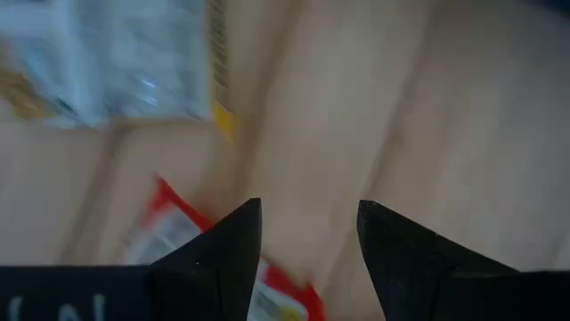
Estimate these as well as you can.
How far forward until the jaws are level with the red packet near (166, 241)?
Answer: about 5.0 cm
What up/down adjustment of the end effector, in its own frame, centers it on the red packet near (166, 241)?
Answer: 4.8 cm down
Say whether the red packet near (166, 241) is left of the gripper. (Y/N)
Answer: Y
